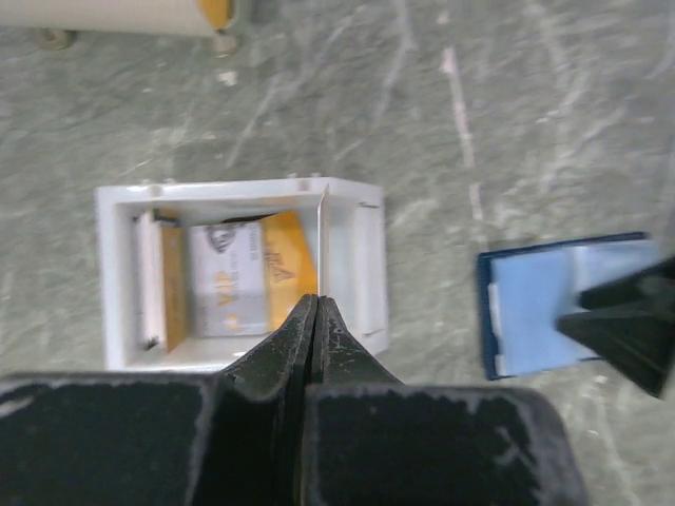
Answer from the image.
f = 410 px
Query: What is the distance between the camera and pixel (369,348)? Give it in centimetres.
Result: About 29.6 cm.
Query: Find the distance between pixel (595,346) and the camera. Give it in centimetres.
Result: About 29.7 cm.
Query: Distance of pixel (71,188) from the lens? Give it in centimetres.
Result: About 31.7 cm.
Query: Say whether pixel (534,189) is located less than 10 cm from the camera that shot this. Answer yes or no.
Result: No.
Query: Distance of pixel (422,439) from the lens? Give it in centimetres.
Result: About 3.1 cm.
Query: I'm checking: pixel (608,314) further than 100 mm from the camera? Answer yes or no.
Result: Yes.
